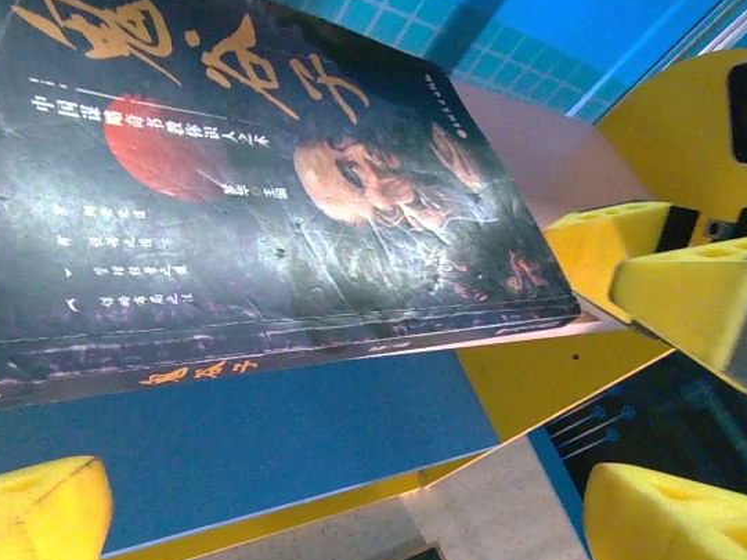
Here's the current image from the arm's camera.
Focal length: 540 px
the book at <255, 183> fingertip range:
88 mm.
